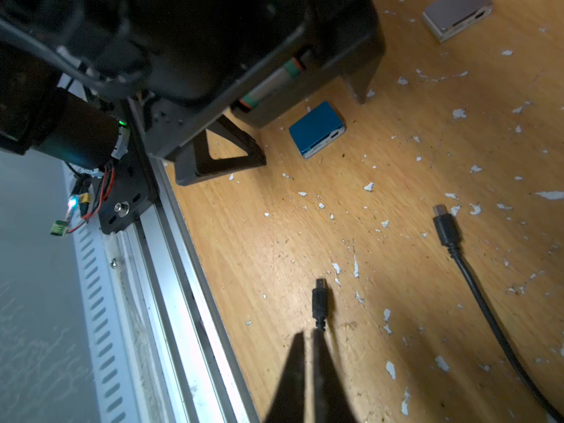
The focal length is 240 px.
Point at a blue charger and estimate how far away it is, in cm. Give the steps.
Position in the image: (320, 127)
Edge pixels: (296, 144), (337, 114)
Size in pixels = sqrt((337 - 296)^2 + (144 - 114)^2) = 51 px
Actual size ≈ 4.1 cm
Depth = focal length * actual size / size in pixels = 240 * 4.1 / 51 = 19.3 cm
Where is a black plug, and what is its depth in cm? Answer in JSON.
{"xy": [320, 294], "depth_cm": 16.4}
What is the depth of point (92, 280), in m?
0.250
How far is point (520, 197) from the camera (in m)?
0.147
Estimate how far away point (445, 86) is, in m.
0.179
